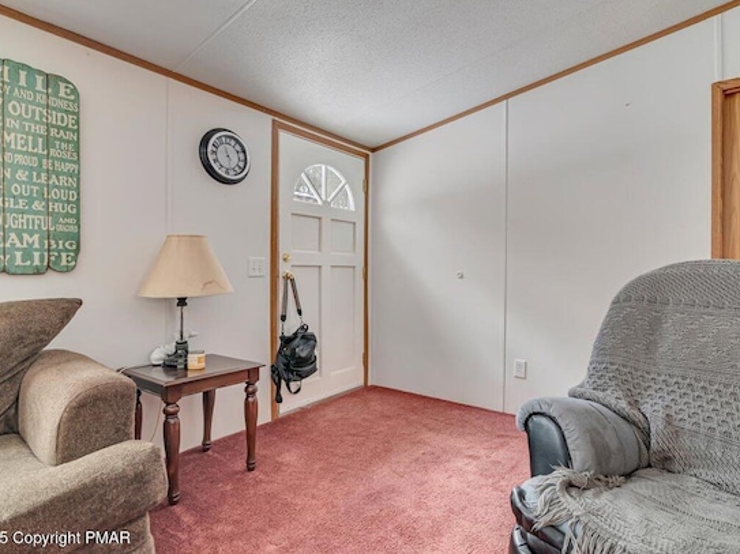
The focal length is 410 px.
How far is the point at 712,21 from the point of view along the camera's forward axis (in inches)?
78.1

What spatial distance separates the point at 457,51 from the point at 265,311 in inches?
74.3

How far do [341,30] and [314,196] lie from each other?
4.10 feet

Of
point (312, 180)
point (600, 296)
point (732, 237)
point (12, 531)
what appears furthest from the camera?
point (312, 180)

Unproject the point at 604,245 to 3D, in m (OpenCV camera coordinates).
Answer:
(1.39, -0.19, 2.36)

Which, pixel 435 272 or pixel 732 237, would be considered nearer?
pixel 732 237

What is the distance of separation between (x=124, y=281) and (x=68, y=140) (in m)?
0.66

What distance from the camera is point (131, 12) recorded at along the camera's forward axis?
1.76 m

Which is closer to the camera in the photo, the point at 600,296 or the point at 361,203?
the point at 600,296

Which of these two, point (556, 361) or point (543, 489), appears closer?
point (543, 489)

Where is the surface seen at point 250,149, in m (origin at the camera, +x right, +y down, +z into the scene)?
(-0.73, -0.79, 2.59)

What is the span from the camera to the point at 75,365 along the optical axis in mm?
1451

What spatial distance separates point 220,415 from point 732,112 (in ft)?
10.5

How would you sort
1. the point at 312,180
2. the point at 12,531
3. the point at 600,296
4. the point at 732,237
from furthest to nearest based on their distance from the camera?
1. the point at 312,180
2. the point at 600,296
3. the point at 732,237
4. the point at 12,531

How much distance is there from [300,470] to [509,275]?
1.74 meters

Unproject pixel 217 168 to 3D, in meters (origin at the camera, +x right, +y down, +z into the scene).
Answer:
(-0.86, -0.62, 2.38)

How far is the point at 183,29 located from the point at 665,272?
2219 mm

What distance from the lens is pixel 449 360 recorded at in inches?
120

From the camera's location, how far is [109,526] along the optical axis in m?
1.13

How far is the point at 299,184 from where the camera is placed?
290 centimetres

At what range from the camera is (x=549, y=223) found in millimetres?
2565

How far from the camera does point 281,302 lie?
9.18 feet

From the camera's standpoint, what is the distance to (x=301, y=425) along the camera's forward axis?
263 cm
